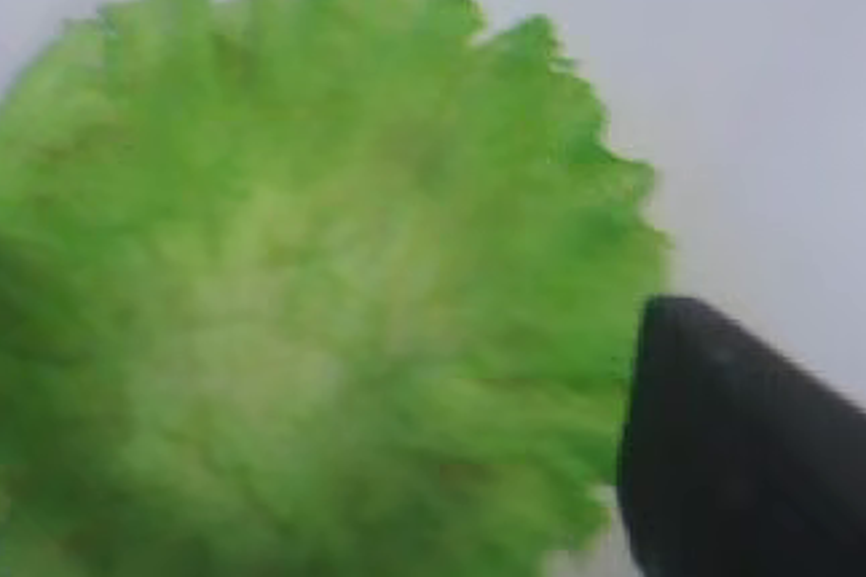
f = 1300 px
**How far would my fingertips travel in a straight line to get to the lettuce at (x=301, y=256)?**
76 millimeters

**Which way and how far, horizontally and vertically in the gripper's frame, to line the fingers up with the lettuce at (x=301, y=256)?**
right: 5 millimeters, down: 24 millimeters

